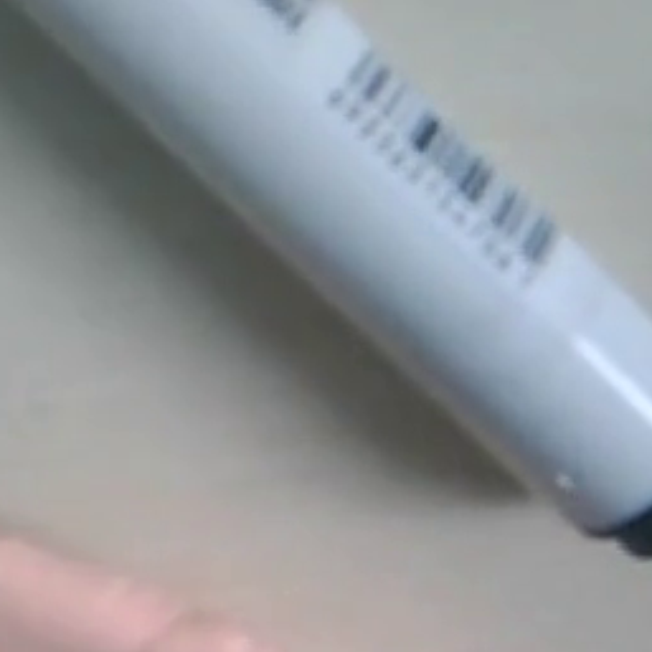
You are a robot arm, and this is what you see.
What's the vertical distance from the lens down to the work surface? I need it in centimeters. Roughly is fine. 9
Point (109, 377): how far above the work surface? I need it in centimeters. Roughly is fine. 0
